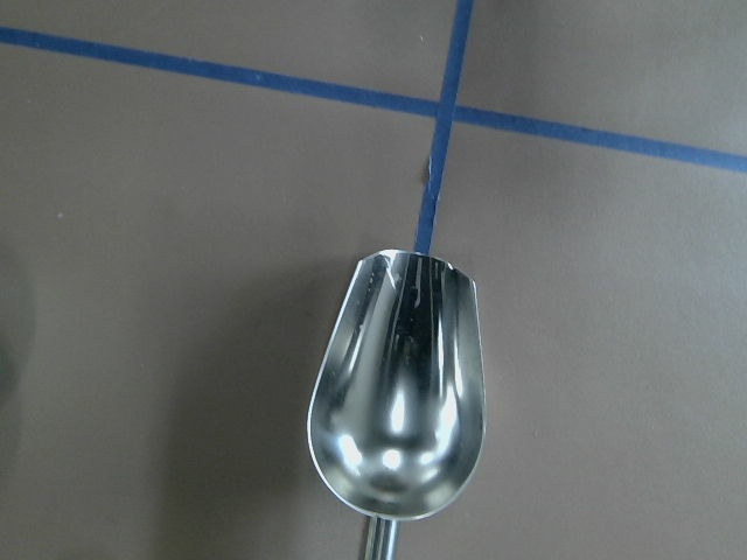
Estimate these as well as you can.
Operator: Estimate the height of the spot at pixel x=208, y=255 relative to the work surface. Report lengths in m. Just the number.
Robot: 0.00
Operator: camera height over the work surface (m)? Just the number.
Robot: 0.34
